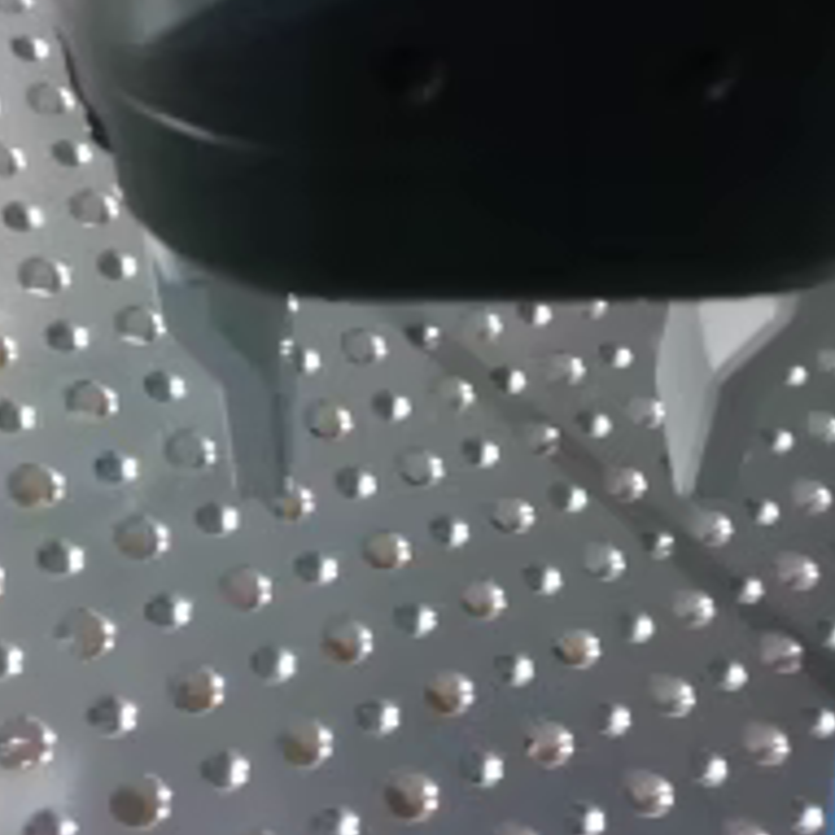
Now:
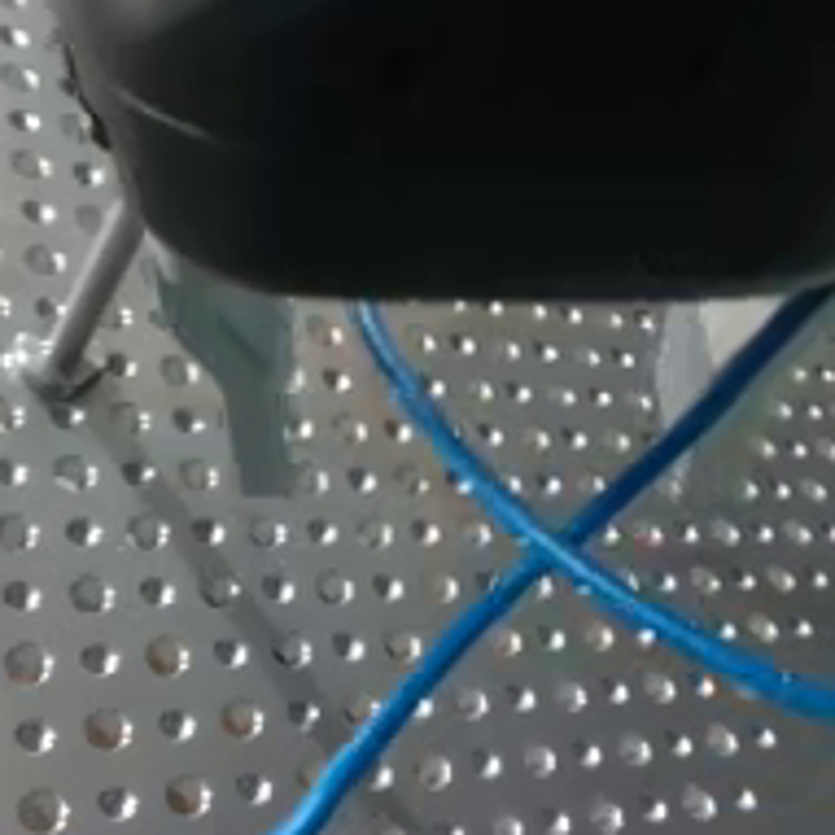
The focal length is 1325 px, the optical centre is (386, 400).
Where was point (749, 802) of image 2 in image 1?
out of view
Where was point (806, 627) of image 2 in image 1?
out of view
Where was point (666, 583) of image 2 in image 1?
out of view
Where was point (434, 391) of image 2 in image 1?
hidden
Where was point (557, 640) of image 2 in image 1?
out of view
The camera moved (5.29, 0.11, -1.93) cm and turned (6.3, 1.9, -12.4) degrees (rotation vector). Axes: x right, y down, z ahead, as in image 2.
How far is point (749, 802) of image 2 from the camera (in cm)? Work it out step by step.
Same point in image 1: out of view, so can't triangulate
Estimated depth: about 32.6 cm
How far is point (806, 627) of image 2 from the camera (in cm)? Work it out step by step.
Same point in image 1: out of view, so can't triangulate
Estimated depth: about 36.6 cm
